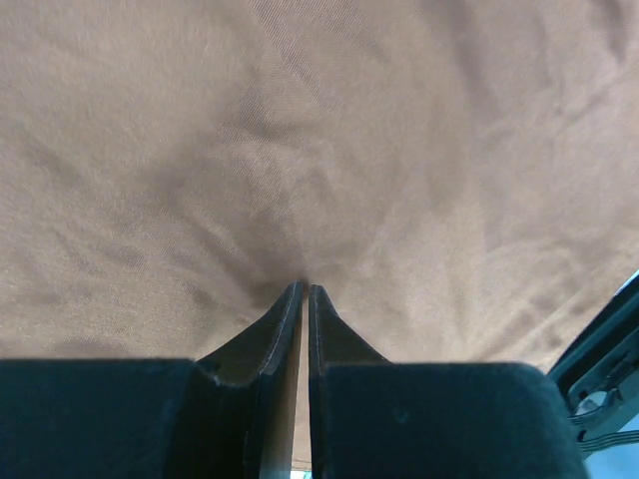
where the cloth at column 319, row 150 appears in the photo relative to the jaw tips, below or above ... Above.
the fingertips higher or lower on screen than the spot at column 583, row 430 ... Higher.
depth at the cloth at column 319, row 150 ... 13.8 cm.
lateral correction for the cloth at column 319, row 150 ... 0.6 cm right.
